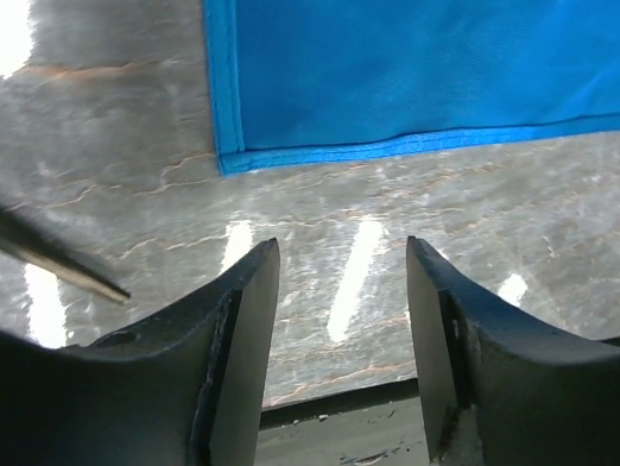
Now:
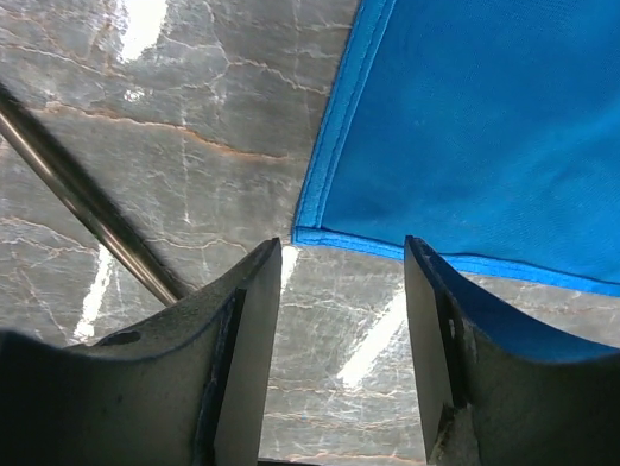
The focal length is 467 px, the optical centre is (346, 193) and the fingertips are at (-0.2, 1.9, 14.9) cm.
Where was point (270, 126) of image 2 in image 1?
[97, 28]
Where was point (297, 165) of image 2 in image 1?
[149, 71]
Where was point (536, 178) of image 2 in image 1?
[446, 32]
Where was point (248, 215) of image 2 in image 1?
[115, 147]
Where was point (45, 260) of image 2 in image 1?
out of view
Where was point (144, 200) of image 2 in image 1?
out of view
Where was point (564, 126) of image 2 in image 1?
out of view
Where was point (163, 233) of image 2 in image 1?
[22, 196]
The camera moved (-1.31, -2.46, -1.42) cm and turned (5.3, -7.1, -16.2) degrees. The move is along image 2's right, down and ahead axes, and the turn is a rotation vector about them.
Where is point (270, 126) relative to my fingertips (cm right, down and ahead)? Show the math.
In image 1: (97, 28)
Lens distortion: small
Corrected for the turn = (97, 28) rotated by (-5.3, 7.1, 16.2) degrees = (217, 32)
Parallax in y = 32 - 126 = -94 px
Pixels from centre = 32 - 193 = -161 px
Depth = (focal length * move down - pixels from centre * move ahead) / parallax = (467 * (-2.46) - (-161) * (-1.42)) / (-94) = (-1148.82 - 228.62) / (-94) = -1377.44 / (-94) = 14.7 cm
Right of the camera = (x - centre x) * depth / focal length = (270 - 346) * 14.7 / 467 = -2.4 cm
Down from the camera = (y - centre y) * depth / focal length = (126 - 193) * 14.7 / 467 = -2.1 cm
Offset = (right, down, depth) - fingertips = (-2.4, -2.1, 14.7) - (-0.2, 1.9, 14.9) = (-2.2, -4.0, -0.2) cm
Would closing now pinch that exact spot? no
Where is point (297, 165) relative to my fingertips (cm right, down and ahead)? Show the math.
In image 1: (149, 71)
Lens distortion: small
Corrected for the turn = (149, 71) rotated by (-5.3, 7.1, 16.2) degrees = (250, 81)
Parallax in y = 81 - 165 = -84 px
Pixels from centre = 81 - 193 = -112 px
Depth = (focal length * move down - pixels from centre * move ahead) / parallax = (467 * (-2.46) - (-112) * (-1.42)) / (-84) = (-1148.82 - 159.04) / (-84) = -1307.86 / (-84) = 15.6 cm
Right of the camera = (x - centre x) * depth / focal length = (297 - 346) * 15.6 / 467 = -1.6 cm
Down from the camera = (y - centre y) * depth / focal length = (165 - 193) * 15.6 / 467 = -0.9 cm
Offset = (right, down, depth) - fingertips = (-1.6, -0.9, 15.6) - (-0.2, 1.9, 14.9) = (-1.4, -2.8, 0.7) cm
Would closing now pinch that exact spot? no
